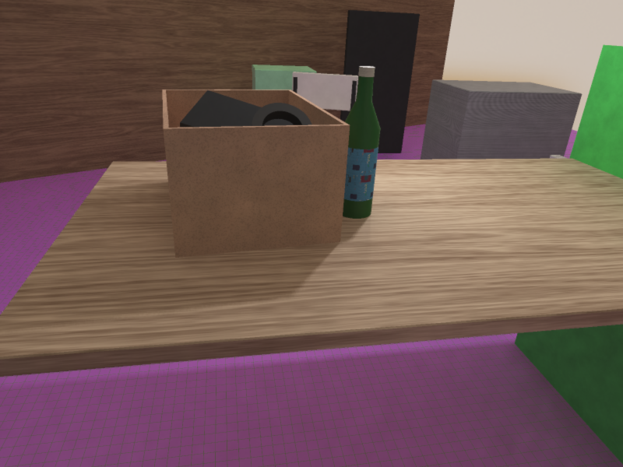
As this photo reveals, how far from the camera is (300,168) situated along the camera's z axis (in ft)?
2.52

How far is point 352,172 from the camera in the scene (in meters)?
0.92

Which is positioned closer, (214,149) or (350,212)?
(214,149)

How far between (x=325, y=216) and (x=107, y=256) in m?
0.38

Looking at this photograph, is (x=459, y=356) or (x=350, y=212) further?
(x=459, y=356)

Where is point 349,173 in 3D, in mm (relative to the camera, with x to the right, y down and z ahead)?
(77, -122, 923)

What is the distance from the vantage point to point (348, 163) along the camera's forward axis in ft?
3.01

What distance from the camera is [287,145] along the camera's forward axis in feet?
2.44

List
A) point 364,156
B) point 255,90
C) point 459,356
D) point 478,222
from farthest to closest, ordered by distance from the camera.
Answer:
point 459,356, point 255,90, point 478,222, point 364,156

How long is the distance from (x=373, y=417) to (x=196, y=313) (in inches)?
40.66

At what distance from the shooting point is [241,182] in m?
0.75

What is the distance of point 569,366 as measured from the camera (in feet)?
5.08

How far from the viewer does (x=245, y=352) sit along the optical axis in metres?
0.60

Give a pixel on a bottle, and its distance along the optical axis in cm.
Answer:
(361,149), 89.6 cm

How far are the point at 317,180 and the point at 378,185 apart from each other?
41.0cm

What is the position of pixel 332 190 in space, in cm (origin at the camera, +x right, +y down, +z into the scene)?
(3.7, -7.7, 80.3)

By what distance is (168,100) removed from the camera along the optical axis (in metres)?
1.03

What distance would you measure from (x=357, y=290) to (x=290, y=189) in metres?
0.21
